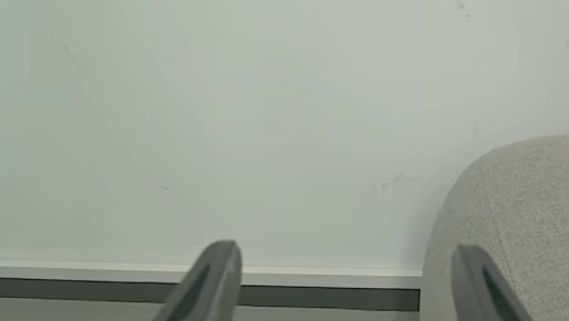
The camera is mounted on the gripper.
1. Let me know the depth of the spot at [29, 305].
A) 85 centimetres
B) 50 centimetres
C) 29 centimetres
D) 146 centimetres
A) 85 centimetres
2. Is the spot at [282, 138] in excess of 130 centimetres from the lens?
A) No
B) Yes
A) No
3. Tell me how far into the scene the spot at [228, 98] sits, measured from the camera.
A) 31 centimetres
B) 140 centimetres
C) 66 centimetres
C) 66 centimetres
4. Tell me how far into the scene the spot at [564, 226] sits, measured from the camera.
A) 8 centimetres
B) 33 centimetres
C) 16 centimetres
B) 33 centimetres
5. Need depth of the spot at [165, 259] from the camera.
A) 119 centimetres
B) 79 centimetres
B) 79 centimetres
